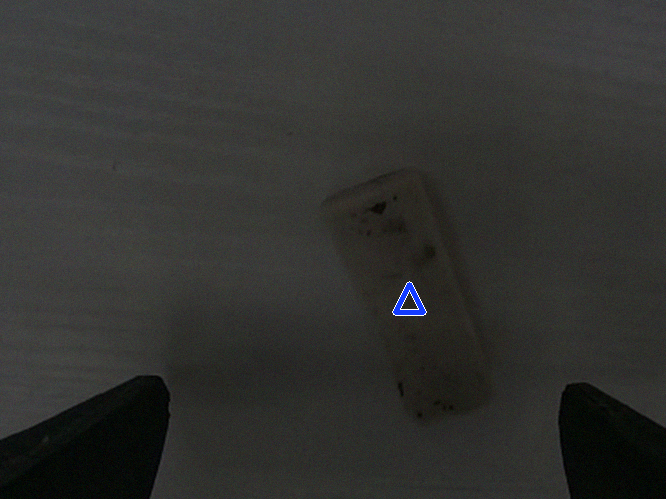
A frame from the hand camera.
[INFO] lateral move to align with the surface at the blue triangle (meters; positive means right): 0.011
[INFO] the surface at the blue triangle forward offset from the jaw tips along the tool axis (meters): 0.009
